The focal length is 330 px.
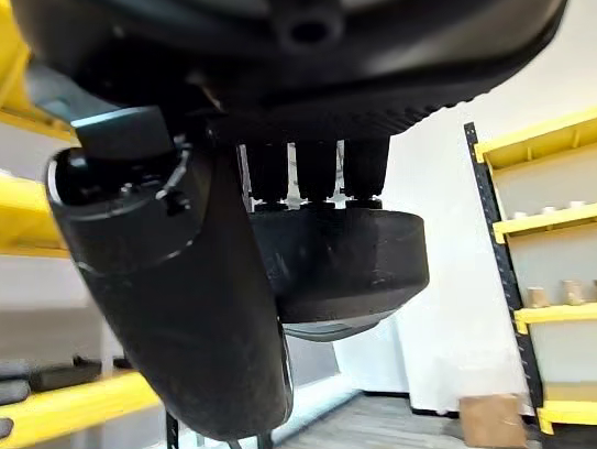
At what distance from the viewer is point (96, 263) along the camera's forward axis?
64 millimetres

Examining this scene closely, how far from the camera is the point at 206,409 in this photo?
0.311ft

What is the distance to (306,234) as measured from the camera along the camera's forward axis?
0.097 metres

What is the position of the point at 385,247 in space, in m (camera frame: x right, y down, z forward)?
(0.026, 0.007, 0.102)

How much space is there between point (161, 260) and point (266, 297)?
0.099ft

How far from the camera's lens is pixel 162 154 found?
0.204 ft

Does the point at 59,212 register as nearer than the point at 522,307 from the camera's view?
Yes

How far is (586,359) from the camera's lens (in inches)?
54.95

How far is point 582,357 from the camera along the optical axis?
1.403m

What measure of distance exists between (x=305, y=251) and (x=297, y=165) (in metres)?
0.029

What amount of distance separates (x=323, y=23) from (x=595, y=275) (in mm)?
1748

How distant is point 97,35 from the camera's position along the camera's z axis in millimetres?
49

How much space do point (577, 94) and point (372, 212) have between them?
1.728 m

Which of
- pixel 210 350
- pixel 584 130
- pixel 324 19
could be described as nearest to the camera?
pixel 324 19

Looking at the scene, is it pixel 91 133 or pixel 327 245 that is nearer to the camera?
pixel 91 133

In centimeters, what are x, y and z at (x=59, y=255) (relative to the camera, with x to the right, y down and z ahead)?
(-55.1, 7.2, 74.1)

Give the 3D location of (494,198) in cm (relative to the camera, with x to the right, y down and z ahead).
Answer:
(73.6, -9.8, 131.0)

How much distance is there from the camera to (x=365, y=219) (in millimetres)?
101

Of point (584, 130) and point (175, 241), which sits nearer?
point (175, 241)

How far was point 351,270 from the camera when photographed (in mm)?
97

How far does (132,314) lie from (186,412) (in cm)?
4.2

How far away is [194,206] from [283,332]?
5.2 centimetres

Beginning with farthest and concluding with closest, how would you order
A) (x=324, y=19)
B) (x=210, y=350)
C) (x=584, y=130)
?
1. (x=584, y=130)
2. (x=210, y=350)
3. (x=324, y=19)
